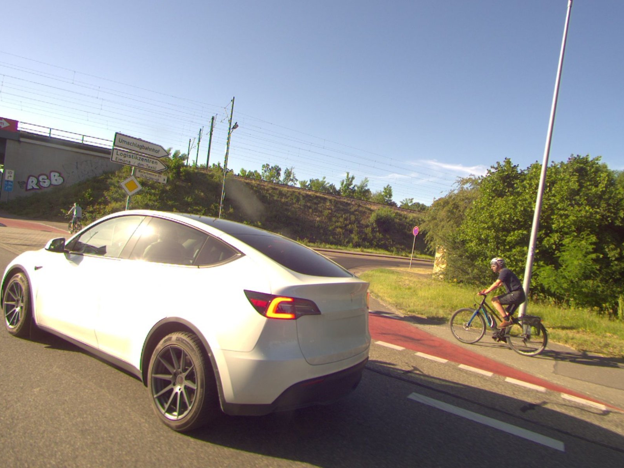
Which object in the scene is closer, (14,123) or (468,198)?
(468,198)

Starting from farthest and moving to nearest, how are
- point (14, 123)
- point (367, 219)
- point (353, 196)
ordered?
point (353, 196) → point (367, 219) → point (14, 123)

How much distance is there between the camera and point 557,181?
44.1 feet

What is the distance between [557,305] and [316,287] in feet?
45.7

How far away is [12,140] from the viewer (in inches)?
1410

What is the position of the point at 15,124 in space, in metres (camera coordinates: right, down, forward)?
(-26.08, -9.22, 35.37)

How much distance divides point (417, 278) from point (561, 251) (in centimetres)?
930

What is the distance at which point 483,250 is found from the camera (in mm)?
14830

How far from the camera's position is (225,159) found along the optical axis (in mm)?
43466

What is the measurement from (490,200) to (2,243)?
18825 mm

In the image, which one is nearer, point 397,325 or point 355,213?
point 397,325

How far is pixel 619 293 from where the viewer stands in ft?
38.6

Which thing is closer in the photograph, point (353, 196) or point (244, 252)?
point (244, 252)

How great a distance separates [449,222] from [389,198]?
150ft

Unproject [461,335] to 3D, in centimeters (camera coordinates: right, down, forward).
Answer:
(306, 199, 770)

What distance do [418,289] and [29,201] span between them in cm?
3347

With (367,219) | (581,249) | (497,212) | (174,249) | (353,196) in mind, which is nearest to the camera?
(174,249)

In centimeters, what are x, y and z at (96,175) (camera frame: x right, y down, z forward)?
(-2119, -550, 3904)

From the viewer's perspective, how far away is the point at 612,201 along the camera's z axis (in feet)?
43.5

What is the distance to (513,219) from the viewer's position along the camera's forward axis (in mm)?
13799

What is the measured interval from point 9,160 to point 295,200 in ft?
89.2

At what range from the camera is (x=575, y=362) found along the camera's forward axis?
23.4 feet

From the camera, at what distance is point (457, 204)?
17.3m
